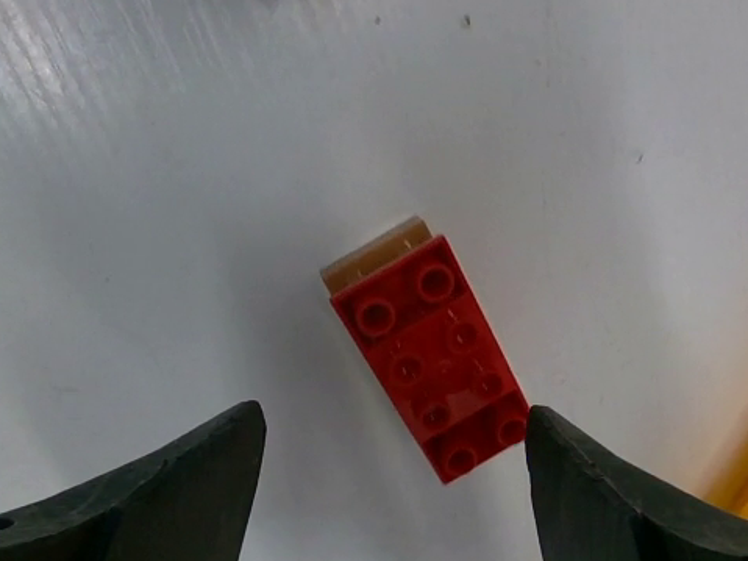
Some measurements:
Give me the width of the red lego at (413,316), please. Maybe 0.030 meters.
